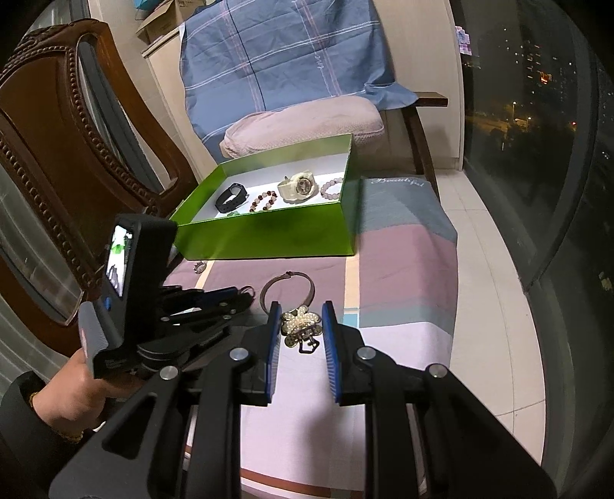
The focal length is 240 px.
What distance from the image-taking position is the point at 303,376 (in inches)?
7.26

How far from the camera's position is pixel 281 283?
0.27 m

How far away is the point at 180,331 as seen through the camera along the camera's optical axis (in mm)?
144

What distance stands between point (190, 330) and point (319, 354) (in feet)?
0.37

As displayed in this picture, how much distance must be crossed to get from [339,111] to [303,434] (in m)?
0.57

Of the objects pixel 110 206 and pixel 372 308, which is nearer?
pixel 372 308

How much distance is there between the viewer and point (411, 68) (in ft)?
2.38

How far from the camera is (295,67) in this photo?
801mm

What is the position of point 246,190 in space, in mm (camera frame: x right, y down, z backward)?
(-116, -119, -463)

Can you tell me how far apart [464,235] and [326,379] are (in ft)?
2.78

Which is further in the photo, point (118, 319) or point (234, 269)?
point (234, 269)

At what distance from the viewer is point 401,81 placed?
0.79 m

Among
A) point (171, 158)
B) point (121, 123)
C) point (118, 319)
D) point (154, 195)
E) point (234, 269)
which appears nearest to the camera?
point (118, 319)

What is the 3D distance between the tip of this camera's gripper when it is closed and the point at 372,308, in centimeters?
10.5

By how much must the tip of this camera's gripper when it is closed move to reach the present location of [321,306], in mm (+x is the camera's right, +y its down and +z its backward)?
(16, 20, -102)

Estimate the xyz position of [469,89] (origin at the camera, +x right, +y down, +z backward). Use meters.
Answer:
(0.769, -0.741, -0.695)

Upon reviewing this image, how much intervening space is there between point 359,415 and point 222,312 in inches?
5.69

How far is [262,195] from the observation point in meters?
0.42

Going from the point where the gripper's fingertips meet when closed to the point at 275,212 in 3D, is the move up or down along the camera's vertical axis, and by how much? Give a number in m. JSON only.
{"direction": "up", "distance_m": 0.075}

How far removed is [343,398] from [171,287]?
8.91 inches

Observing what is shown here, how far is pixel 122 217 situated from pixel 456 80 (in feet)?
4.10

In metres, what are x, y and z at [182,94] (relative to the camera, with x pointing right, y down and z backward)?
(-0.685, -0.875, -0.991)

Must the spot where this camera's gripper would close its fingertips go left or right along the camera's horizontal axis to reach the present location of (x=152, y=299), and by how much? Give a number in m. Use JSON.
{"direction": "left", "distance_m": 0.099}

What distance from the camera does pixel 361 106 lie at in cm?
49.6

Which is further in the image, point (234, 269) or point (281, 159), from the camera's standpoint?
point (281, 159)

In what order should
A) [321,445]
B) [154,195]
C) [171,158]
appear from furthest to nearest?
[171,158]
[154,195]
[321,445]

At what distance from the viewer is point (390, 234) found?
264 mm
